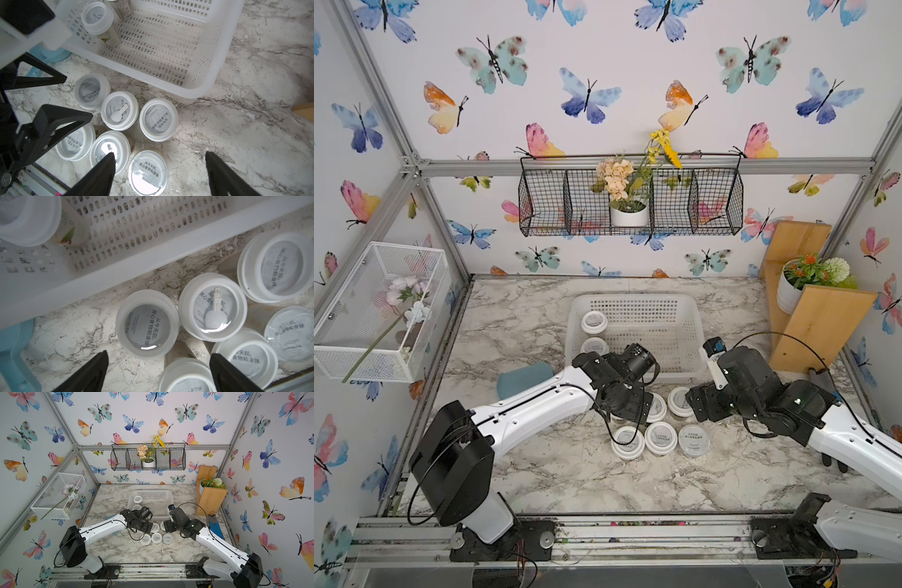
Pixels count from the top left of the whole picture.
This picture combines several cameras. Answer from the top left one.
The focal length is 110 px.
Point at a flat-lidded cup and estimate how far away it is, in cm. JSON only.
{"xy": [147, 173], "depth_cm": 19.2}
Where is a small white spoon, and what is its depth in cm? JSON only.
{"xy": [119, 113], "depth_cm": 20.8}
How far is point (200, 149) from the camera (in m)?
0.24
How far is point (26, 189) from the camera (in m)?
0.27
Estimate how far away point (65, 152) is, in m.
0.20
